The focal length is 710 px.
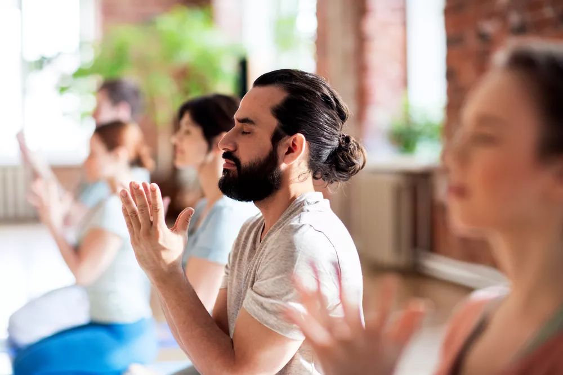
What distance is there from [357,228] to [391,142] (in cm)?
83

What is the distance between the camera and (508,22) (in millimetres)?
4238

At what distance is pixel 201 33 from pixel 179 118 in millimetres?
6273

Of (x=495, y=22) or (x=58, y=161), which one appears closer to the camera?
(x=495, y=22)

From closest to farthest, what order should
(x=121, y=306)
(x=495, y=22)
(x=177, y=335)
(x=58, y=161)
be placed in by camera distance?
(x=177, y=335)
(x=121, y=306)
(x=495, y=22)
(x=58, y=161)

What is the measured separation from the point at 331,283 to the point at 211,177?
91 cm

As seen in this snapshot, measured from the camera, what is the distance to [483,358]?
32.9 inches

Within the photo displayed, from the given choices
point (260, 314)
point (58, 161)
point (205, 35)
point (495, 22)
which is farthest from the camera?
point (58, 161)

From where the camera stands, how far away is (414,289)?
16.0 feet

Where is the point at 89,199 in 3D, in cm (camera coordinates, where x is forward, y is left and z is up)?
(326, 88, -5)

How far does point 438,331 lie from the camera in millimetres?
3768

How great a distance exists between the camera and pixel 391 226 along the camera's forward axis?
19.1 feet

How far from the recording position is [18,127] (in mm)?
9492

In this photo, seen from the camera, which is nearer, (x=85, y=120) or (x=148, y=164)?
(x=148, y=164)

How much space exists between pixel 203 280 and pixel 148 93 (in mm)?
7017

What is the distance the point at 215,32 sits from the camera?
27.7 feet

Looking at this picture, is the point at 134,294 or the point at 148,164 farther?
the point at 148,164

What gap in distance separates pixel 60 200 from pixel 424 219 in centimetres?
348

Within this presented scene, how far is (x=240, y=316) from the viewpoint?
1324 millimetres

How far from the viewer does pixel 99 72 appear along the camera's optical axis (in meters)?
8.29

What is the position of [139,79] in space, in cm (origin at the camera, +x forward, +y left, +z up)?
(846, 169, 128)

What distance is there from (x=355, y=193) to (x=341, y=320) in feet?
18.0

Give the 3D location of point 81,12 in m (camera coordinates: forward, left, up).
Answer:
(9.93, 2.79, 2.45)
